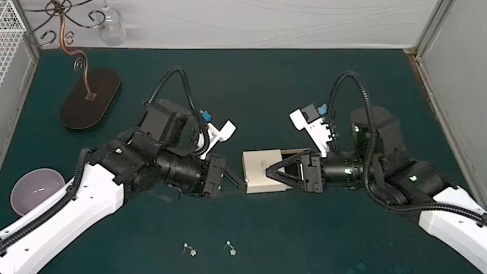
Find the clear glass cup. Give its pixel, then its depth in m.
(111, 30), 1.017 m
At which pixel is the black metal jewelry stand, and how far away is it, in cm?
(80, 112), 107.3 cm
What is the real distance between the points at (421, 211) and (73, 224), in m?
0.45
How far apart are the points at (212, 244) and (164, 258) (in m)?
0.10
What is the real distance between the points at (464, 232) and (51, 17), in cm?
82.9
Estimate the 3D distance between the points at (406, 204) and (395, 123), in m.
0.11
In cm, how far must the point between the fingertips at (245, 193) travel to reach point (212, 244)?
21.9
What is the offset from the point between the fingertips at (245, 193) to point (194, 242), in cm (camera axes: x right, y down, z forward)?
-9.8, 14.3, 15.0
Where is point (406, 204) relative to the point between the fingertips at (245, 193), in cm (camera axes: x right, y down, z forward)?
21.1, -2.4, -15.3
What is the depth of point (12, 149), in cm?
103.6
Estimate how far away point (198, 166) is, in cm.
66.1
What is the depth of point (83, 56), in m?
1.02
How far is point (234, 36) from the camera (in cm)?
121.1
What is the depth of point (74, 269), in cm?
83.6
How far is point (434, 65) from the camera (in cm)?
125.0
